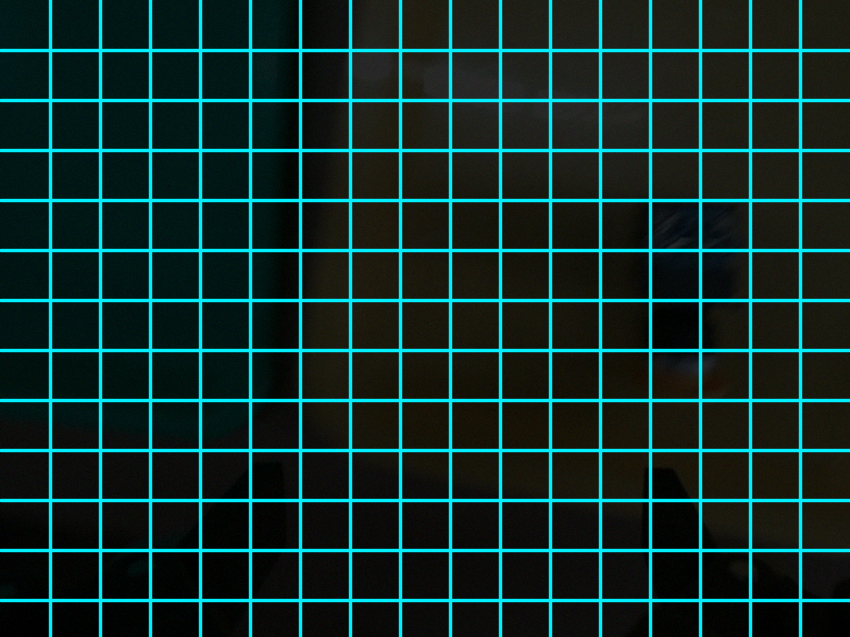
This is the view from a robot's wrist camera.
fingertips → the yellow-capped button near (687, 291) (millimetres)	115
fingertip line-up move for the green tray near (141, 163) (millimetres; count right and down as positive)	[-142, -89]
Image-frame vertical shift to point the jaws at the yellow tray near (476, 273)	up
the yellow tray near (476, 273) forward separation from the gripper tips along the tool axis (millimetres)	101
